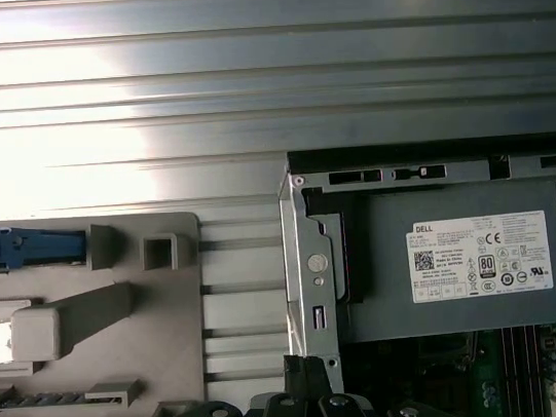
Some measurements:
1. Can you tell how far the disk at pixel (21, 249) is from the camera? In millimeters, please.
around 246 millimetres
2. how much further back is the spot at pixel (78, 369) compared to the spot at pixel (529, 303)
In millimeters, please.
around 141 millimetres
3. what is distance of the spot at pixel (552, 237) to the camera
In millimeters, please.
around 219 millimetres
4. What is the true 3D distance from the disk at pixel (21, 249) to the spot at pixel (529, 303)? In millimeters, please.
around 296 millimetres
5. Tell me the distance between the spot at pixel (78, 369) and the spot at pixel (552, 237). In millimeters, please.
around 379 millimetres
